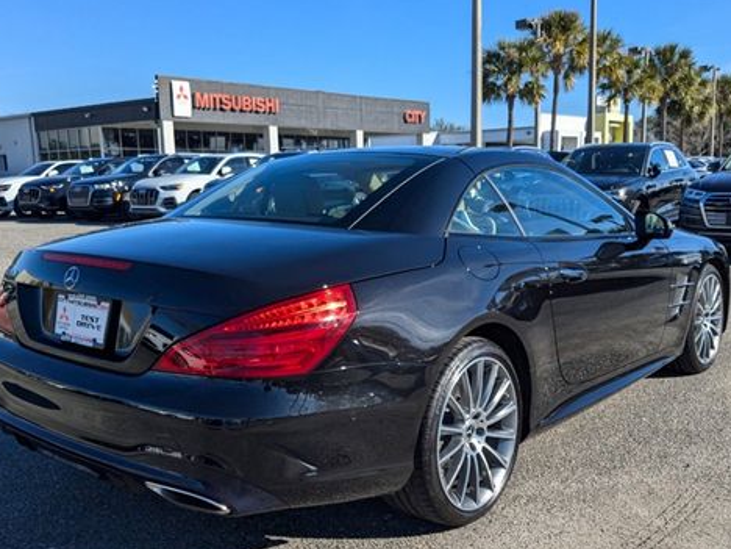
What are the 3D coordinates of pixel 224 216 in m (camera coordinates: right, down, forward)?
(-0.67, -0.27, 3.53)

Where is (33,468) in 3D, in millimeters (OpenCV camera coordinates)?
(-1590, 928, 3530)

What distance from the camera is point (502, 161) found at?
3.66 meters

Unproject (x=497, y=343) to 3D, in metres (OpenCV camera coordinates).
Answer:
(0.56, 0.29, 3.20)

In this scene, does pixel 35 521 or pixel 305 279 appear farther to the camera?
pixel 35 521

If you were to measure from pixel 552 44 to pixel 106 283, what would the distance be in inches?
1470

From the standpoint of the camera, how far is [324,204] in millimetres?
3365

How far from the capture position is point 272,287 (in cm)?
246

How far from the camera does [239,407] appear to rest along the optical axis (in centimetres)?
235

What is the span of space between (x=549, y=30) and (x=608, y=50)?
21.7 feet

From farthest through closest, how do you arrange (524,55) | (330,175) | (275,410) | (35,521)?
(524,55), (330,175), (35,521), (275,410)

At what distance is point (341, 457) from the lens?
8.27 ft

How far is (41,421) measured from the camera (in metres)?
2.77

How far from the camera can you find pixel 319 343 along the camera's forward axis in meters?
2.45

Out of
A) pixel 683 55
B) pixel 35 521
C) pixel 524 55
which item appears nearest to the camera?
pixel 35 521

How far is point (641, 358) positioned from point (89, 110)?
1548 inches

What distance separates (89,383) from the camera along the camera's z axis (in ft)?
8.40

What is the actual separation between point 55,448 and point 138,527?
526mm

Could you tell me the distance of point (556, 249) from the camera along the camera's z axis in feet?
11.7

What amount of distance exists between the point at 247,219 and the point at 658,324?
253 centimetres

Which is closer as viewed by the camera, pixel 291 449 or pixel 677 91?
pixel 291 449

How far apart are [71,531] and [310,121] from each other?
141ft
